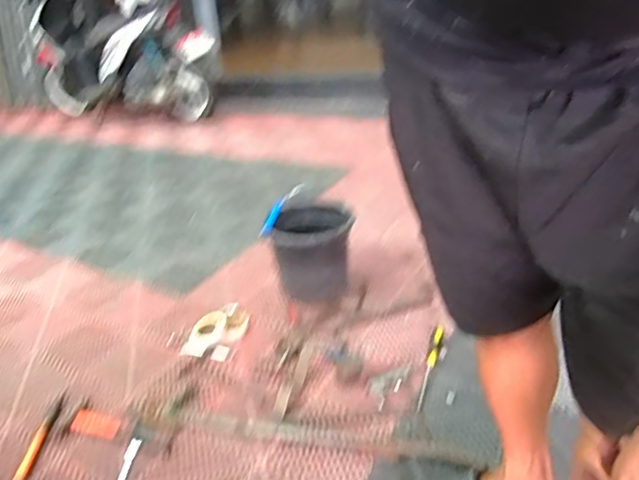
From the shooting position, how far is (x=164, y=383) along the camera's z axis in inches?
51.06

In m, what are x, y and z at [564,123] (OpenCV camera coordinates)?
(0.205, -0.098, 0.468)

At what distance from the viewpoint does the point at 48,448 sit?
3.756 ft

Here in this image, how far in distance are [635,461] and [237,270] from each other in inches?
59.07

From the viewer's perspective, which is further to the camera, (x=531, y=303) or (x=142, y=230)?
(x=142, y=230)

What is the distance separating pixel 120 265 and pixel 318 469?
3.898ft

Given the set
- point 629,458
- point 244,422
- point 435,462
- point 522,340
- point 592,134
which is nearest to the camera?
point 629,458

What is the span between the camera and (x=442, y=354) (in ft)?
4.324

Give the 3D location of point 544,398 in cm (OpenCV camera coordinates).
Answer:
(32.9, 23.3, 81.8)

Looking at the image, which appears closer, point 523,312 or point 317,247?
point 523,312

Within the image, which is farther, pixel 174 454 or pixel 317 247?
pixel 317 247

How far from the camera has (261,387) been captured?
1268mm

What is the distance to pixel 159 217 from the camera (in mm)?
2330

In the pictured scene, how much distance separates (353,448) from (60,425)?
2.207ft

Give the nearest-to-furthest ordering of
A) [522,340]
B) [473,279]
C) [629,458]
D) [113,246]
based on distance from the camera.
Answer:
[629,458], [473,279], [522,340], [113,246]

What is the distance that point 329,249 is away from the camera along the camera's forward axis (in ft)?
4.898

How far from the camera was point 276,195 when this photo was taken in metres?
2.457

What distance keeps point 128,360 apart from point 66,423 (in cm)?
23.4

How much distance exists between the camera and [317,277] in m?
1.486

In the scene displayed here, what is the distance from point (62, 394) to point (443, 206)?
3.694 feet

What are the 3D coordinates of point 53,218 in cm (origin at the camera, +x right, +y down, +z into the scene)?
(-120.0, -9.7, 234.9)

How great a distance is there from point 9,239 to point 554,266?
2258 millimetres

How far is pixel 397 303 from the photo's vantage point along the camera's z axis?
1552 mm
